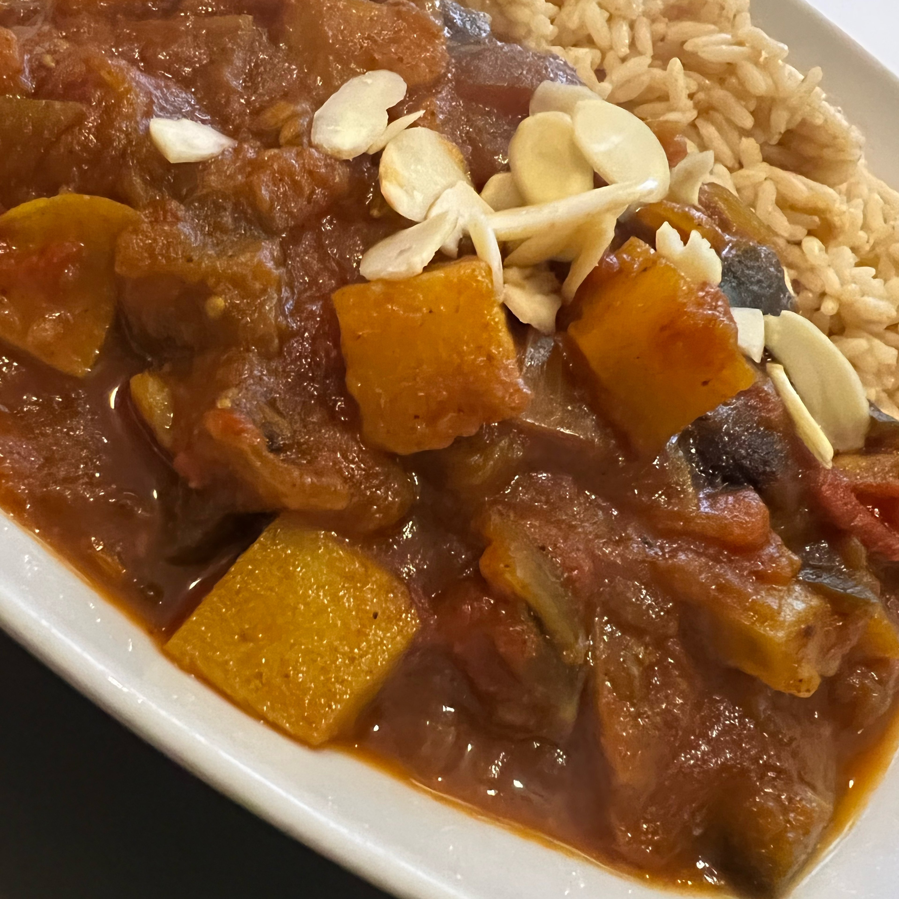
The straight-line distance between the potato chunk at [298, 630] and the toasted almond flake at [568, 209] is 5.5 centimetres.
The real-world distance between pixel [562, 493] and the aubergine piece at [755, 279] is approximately 4.5 centimetres.
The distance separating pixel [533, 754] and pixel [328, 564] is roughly 3.1 centimetres.
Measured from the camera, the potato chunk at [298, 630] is 13.6 centimetres away.
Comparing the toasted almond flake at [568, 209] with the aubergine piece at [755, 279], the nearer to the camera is the toasted almond flake.
